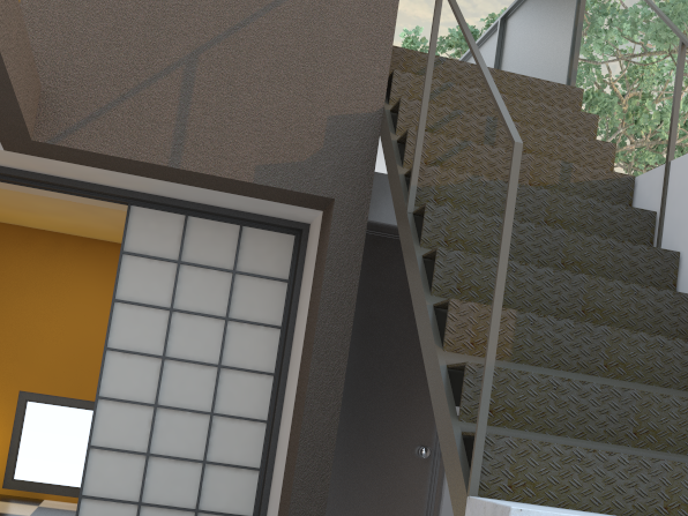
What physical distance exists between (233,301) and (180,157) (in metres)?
1.03

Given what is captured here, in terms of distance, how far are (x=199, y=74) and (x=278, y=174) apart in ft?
1.96

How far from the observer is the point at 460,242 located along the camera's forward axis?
4.03 meters

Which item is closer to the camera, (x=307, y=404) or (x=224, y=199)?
(x=307, y=404)

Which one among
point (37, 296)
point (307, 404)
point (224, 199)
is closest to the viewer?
point (307, 404)

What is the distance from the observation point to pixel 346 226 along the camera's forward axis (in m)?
4.94

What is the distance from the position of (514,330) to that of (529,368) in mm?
141

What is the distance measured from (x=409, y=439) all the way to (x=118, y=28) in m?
2.48

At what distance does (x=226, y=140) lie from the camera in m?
4.88

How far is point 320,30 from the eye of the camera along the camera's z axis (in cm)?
505

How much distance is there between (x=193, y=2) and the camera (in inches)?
195

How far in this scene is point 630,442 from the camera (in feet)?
10.7

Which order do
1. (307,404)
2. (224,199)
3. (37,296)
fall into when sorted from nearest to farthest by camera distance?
(307,404), (224,199), (37,296)

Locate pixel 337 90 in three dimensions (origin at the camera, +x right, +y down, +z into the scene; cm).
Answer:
(-3, -81, 503)

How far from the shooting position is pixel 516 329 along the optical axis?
3.51 m

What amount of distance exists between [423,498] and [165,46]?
8.50ft

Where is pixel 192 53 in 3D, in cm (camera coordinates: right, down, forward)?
(-71, -96, 490)

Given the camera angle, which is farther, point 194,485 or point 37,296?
point 37,296

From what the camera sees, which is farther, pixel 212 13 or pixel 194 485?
pixel 194 485

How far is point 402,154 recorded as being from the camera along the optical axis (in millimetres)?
4773

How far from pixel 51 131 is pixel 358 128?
56.6 inches

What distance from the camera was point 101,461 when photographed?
17.3ft

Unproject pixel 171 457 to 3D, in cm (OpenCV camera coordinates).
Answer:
(-91, 106, 535)
